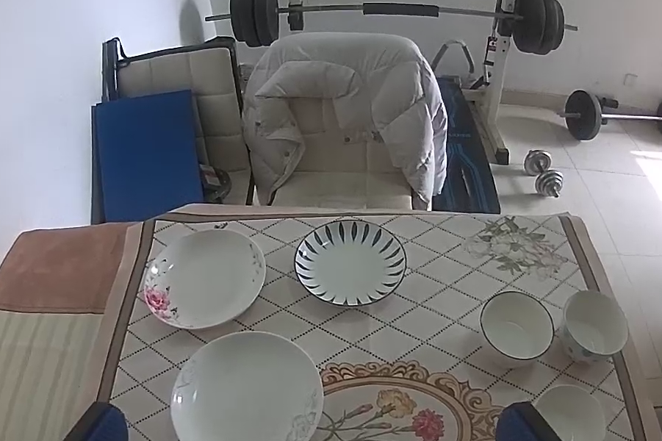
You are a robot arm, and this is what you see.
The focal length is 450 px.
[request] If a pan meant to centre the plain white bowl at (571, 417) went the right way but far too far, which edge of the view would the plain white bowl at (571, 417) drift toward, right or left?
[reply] Left
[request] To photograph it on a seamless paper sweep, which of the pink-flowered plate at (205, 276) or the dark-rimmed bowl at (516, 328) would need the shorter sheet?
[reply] The dark-rimmed bowl
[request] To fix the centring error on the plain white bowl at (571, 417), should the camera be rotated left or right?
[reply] Right
